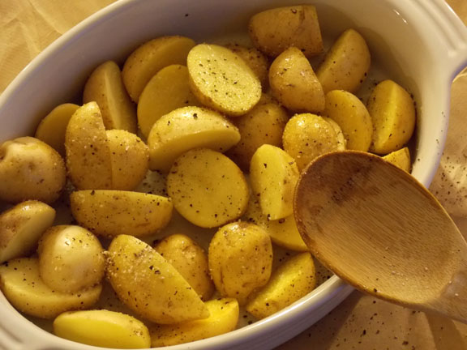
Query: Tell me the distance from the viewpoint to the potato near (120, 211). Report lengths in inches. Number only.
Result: 19.0
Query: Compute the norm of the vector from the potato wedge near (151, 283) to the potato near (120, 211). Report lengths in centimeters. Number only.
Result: 4.7
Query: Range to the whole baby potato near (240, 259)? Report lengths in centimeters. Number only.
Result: 46.8
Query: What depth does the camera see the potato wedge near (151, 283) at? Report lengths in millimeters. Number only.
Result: 457
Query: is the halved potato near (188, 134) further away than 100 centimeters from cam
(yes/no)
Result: no
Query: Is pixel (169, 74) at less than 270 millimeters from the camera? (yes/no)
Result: no
